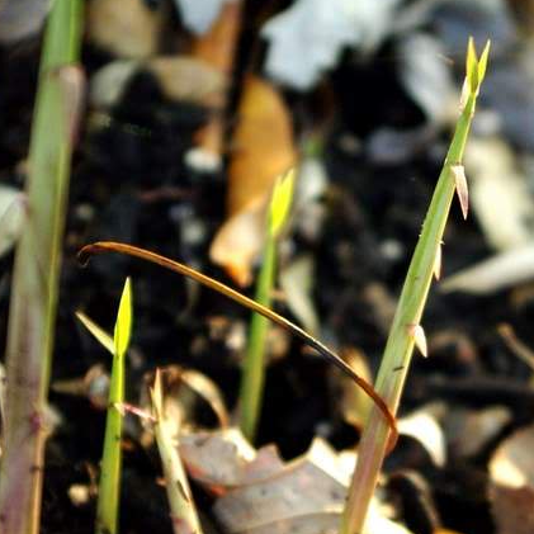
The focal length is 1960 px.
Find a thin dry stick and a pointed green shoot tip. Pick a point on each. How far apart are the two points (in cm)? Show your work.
Thin dry stick: at (246, 305), depth: about 34.2 cm
Pointed green shoot tip: at (123, 322), depth: about 34.3 cm
Offset in the image plane: about 2.2 cm
Depth offset = 34.3 - 34.2 = 0.1 cm
Distance = sqrt(offset in the image plane^2 + depth offset^2) = sqrt(2.2^2 + 0.1^2) = 2.2 cm
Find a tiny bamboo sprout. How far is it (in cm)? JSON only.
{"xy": [403, 340], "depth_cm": 33.5}
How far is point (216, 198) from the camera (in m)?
0.469
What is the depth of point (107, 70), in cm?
47.2
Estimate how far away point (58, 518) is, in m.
0.395
